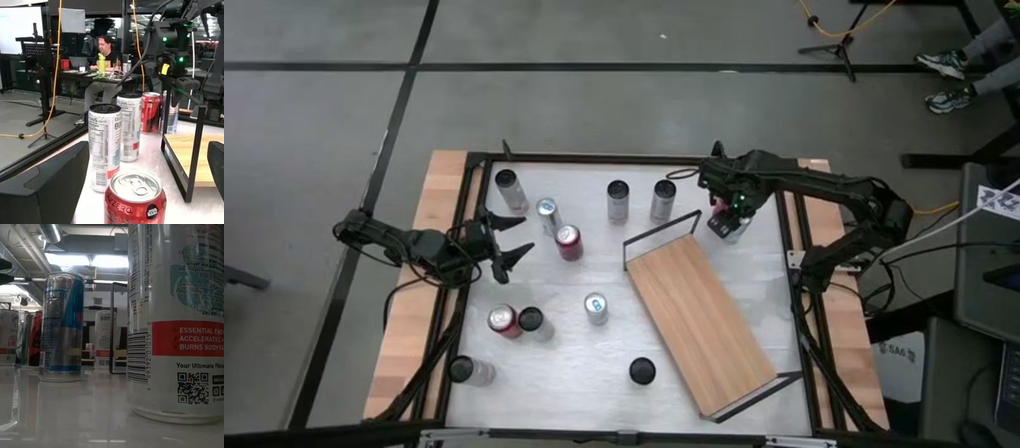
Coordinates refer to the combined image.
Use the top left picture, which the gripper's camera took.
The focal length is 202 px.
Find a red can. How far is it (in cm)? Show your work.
Location: (135, 199)
Edges: (104, 196), (165, 196)
Apparent size = 165 - 104 = 61 px
Real size: about 6.8 cm
Depth = focal length * real size / apparent size = 202 * 6.8 / 61 = 22.5 cm
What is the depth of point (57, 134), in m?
2.672
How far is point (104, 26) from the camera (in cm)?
364.4
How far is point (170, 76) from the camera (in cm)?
51.9
